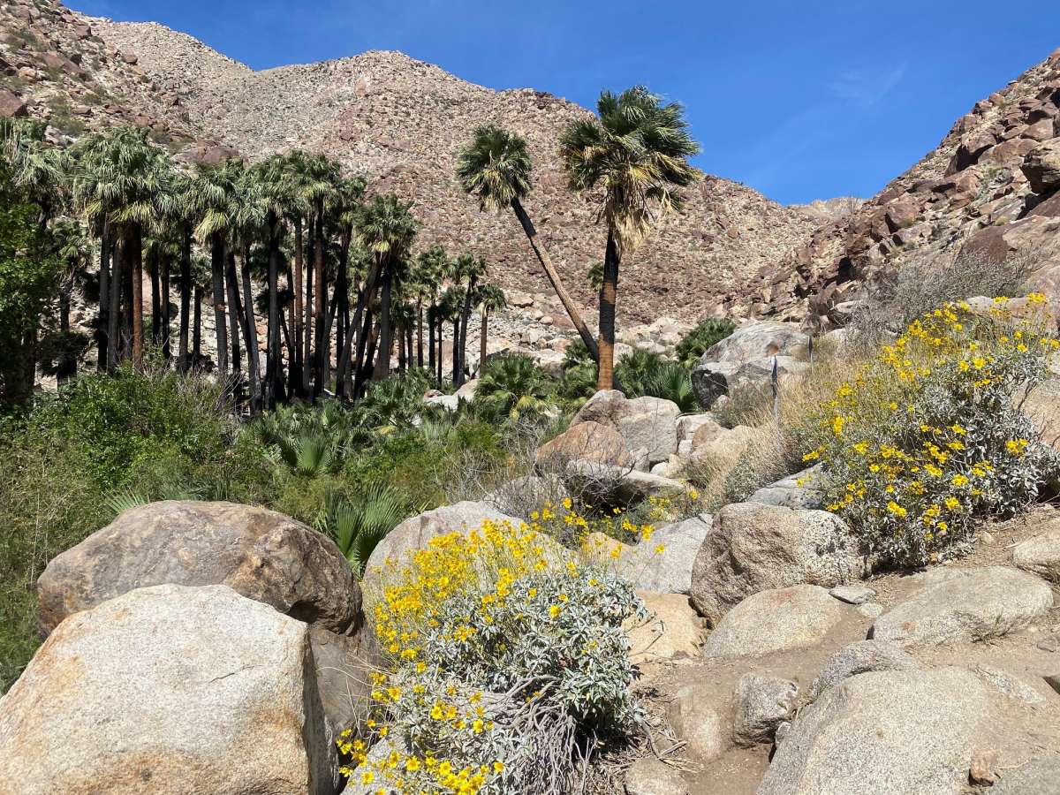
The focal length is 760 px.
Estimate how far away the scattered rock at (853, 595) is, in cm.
552.7
